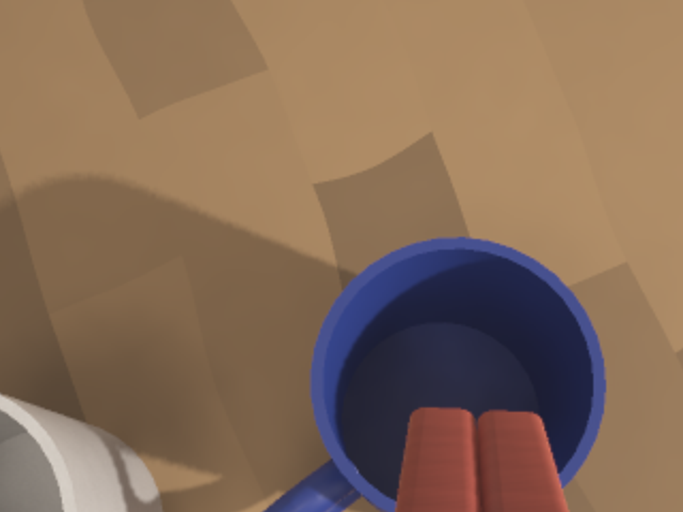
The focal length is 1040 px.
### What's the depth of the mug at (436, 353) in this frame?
The image puts the mug at (436, 353) at a depth of 13.6 inches.

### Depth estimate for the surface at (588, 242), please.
The camera is separated from the surface at (588, 242) by 14.0 inches.

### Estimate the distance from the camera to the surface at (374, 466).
The estimated depth of the surface at (374, 466) from the camera is 13.2 inches.

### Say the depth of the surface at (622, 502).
In camera coordinates, the surface at (622, 502) has a depth of 13.1 inches.

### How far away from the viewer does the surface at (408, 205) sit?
From where the picture was taken, the surface at (408, 205) is about 14.3 inches away.

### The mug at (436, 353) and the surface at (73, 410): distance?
Straight-line distance, the mug at (436, 353) to the surface at (73, 410): 4.8 inches.

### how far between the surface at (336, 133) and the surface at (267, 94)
The distance separating the surface at (336, 133) and the surface at (267, 94) is roughly 1.1 inches.

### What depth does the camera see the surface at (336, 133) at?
The depth of the surface at (336, 133) is 14.6 inches.

